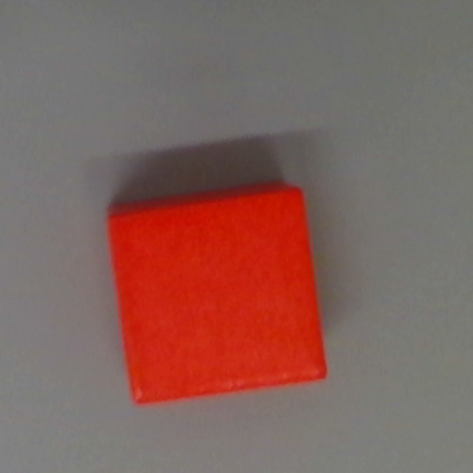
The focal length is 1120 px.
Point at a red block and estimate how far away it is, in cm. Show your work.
Position in the image: (217, 291)
Edge pixels: (203, 195), (230, 391)
Apparent span = sqrt((230 - 203)^2 + (391 - 195)^2) = 198 px
Real span: about 4.5 cm
Distance from the camera = focal length * real span / apparent span = 1120 * 4.5 / 198 = 25.5 cm
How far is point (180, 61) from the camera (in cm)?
27.7
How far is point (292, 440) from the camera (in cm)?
27.8
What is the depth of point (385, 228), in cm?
27.8
